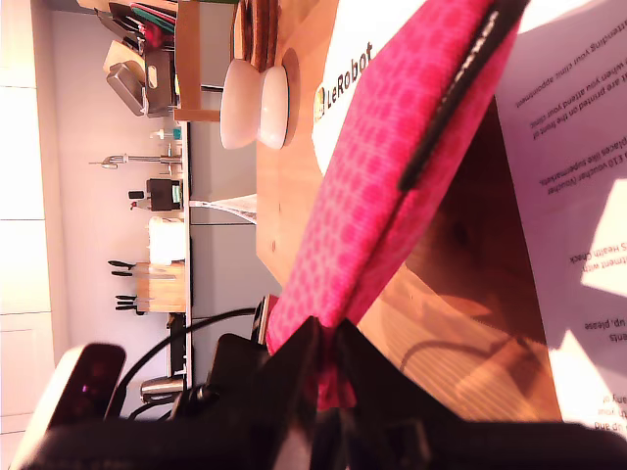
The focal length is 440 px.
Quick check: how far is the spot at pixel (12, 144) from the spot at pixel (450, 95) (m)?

Around 2.965 m.

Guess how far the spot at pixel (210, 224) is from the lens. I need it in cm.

It's roughly 265.0 cm from the lens.

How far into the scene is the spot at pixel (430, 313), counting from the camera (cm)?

That's 27.6 cm.

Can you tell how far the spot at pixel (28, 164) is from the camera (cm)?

That's 249.7 cm.

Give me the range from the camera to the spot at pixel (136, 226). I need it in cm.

Roughly 291.9 cm from the viewpoint.

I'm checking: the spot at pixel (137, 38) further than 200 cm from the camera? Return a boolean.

True

